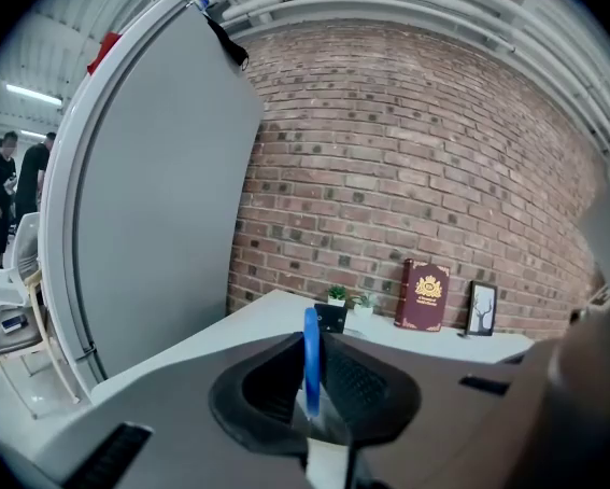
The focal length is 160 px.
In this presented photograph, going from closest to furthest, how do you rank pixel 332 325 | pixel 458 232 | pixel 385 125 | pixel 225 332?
1. pixel 332 325
2. pixel 225 332
3. pixel 458 232
4. pixel 385 125

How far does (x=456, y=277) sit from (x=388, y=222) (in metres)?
0.347

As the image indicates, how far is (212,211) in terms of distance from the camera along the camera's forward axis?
482 millimetres

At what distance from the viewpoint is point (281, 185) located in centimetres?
64.1

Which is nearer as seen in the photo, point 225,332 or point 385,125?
point 225,332

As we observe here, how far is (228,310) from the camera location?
0.707 meters

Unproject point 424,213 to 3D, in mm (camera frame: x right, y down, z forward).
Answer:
(432, -116, 506)

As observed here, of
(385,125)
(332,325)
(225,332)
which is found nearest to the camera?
(332,325)

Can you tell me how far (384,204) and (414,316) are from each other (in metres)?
0.397

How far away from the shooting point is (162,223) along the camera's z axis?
0.322 metres

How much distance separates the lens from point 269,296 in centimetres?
55.7

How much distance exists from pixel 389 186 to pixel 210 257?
68.0cm

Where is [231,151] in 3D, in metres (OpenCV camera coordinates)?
(-0.252, -0.322, 0.496)

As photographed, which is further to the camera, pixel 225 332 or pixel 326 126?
pixel 326 126

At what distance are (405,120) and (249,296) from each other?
1.007m

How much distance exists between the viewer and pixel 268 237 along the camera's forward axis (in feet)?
2.147

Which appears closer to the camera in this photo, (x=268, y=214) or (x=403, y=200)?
(x=403, y=200)

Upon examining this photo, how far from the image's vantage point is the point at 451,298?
1.552 ft

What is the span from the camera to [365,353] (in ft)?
0.225

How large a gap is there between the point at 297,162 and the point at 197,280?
22.46 inches

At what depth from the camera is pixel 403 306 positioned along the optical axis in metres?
0.444

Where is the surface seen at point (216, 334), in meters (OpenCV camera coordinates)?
(-0.190, 0.189, 0.294)

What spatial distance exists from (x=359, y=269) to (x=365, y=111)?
65.6 centimetres
